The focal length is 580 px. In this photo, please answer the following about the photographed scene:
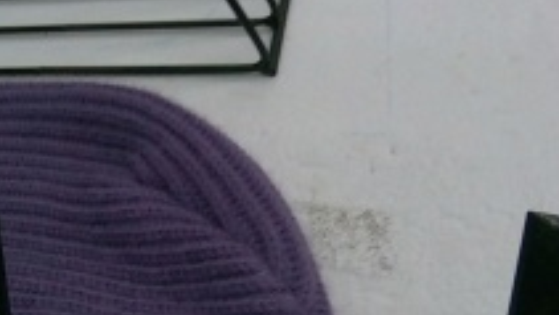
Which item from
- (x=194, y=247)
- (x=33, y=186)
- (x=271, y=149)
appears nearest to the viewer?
(x=194, y=247)

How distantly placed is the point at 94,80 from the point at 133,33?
0.114 ft

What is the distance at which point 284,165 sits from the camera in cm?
18.4

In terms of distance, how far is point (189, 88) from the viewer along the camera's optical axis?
0.712 feet

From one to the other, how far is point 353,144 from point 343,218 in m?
0.03

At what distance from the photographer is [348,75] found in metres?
0.22

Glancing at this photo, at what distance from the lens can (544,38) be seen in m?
0.23

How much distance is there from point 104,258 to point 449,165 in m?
0.10

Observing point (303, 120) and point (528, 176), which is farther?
point (303, 120)

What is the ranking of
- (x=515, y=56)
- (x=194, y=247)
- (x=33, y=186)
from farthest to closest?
(x=515, y=56) > (x=33, y=186) > (x=194, y=247)

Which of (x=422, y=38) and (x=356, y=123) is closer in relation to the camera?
(x=356, y=123)

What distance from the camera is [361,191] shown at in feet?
0.57

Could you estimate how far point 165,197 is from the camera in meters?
0.15

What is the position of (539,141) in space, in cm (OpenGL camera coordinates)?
(7.7, 0.4, -18.6)

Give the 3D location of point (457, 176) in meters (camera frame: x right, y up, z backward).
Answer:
(0.051, -0.006, -0.177)

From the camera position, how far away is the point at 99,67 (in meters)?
0.23

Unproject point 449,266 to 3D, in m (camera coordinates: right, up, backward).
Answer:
(0.043, -0.028, -0.153)

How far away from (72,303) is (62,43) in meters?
0.15

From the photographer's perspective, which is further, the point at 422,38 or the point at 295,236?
the point at 422,38

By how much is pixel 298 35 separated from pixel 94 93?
95 millimetres

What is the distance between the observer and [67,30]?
253mm

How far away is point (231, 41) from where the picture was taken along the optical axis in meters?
0.24

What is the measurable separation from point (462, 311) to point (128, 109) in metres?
0.10
